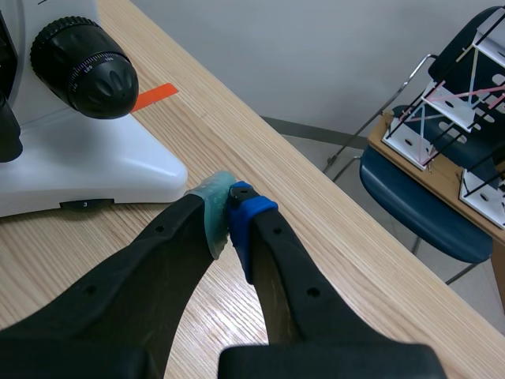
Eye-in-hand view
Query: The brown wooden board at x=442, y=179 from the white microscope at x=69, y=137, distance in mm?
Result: Estimated: 997 millimeters.
